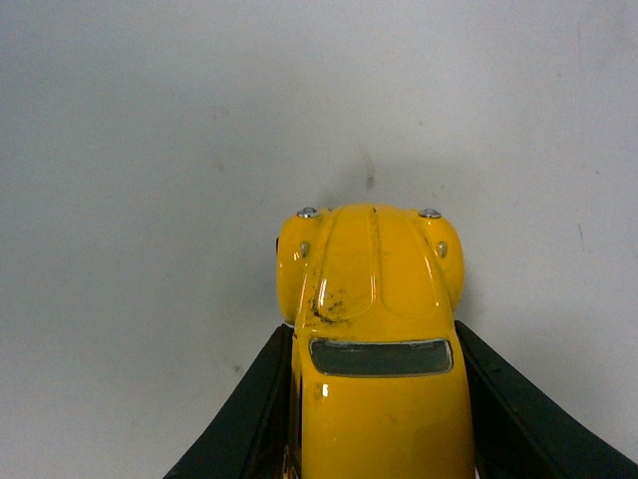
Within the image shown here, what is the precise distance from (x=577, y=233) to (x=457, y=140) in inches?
2.15

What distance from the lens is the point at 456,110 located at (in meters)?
0.146

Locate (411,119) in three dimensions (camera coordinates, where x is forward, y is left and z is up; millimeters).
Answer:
(143, -33, 45)

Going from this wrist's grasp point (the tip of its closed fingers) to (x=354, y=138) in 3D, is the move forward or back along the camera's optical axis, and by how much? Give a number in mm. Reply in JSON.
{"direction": "forward", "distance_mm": 39}

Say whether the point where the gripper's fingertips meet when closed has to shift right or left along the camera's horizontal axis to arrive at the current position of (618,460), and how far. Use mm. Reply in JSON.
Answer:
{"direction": "right", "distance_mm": 36}

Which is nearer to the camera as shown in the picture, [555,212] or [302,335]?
[302,335]

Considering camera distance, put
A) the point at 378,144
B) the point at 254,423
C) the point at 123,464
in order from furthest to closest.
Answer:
1. the point at 378,144
2. the point at 123,464
3. the point at 254,423

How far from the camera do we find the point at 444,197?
13.9 cm

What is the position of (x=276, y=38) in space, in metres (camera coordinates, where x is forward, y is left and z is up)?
(0.144, 0.016, 0.075)

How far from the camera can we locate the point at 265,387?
0.073m

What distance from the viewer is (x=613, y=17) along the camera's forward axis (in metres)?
0.166

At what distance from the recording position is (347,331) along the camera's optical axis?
8.1cm

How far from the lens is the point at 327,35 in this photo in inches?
5.77

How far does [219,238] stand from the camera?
0.415ft

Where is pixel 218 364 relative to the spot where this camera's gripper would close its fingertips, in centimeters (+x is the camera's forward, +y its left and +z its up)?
(1.8, 3.8, -1.3)

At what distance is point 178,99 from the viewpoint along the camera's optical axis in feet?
0.446

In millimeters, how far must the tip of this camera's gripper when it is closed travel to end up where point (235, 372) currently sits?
41

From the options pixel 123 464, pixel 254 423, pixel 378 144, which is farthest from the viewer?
pixel 378 144

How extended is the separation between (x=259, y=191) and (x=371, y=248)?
0.056 m

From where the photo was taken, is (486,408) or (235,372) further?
(235,372)

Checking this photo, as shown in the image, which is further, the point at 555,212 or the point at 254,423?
the point at 555,212

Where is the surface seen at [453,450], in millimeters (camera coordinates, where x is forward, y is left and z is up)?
(73, -25, -38)

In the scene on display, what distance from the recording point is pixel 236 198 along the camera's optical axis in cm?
13.0

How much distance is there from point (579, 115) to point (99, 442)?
0.661 ft

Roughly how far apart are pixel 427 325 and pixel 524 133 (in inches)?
4.08

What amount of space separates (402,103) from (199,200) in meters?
0.080

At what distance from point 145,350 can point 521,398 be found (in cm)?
10.0
